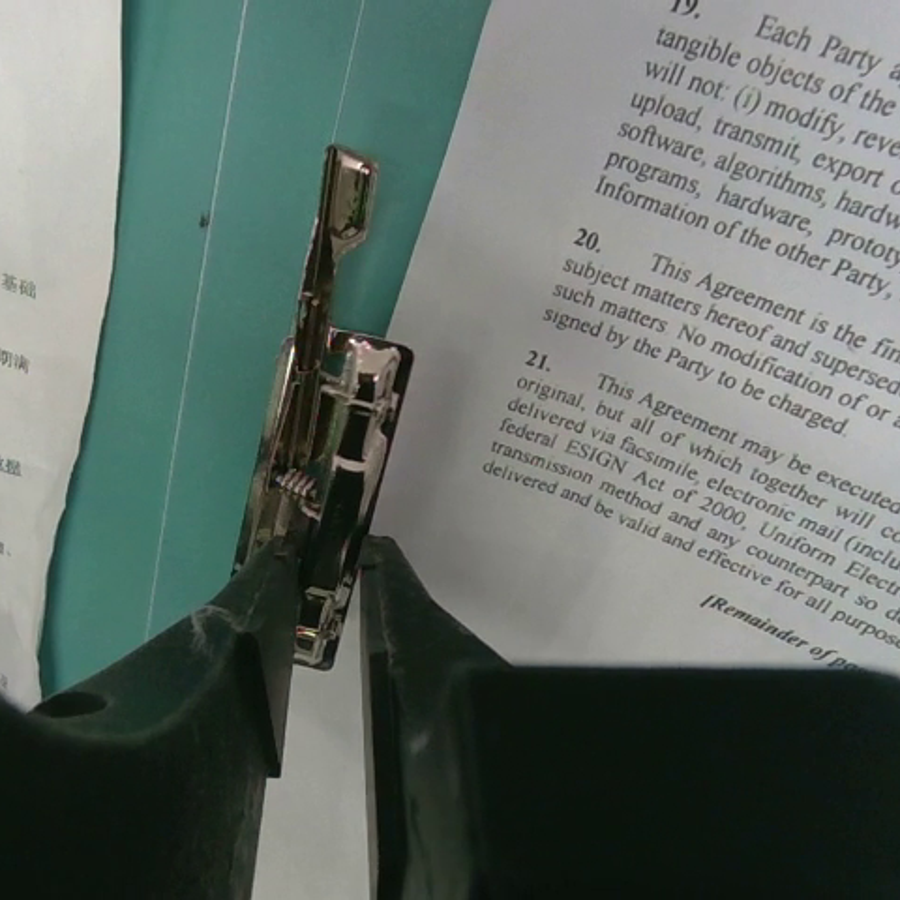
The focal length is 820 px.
Prompt: How far is the metal clip laterally from where the fingertips are (centimeters)?
Response: Right 0.3 cm.

Prompt: how far do I still have to push forward to be even with the metal clip
Use centimeters.
Response: Around 2.3 cm.

